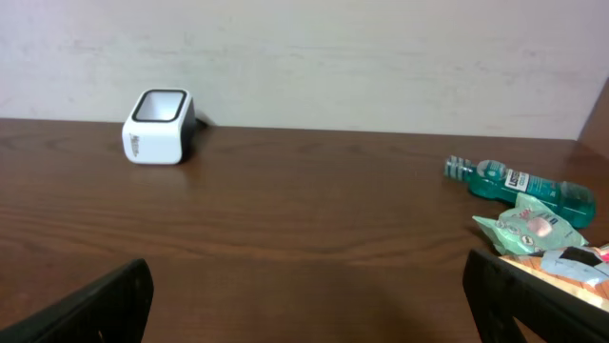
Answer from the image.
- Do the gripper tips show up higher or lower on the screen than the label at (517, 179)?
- lower
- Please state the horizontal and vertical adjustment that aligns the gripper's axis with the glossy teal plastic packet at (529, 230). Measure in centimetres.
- 24.3 cm right, 12.4 cm down
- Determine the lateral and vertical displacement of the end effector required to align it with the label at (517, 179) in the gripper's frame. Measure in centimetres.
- 28.7 cm right, 11.1 cm down
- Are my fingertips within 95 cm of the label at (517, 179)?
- yes
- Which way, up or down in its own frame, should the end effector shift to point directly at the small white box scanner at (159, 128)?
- down
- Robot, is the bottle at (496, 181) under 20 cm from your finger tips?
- no
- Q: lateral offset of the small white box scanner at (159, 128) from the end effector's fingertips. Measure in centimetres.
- 21.2 cm left
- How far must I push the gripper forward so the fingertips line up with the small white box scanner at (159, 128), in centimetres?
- 36.5 cm
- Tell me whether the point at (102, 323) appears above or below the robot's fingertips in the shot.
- below
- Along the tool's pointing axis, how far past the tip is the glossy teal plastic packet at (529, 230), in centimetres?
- 20.2 cm
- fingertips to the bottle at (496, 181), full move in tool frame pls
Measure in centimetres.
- 26.0 cm right, 11.4 cm down, 29.9 cm forward
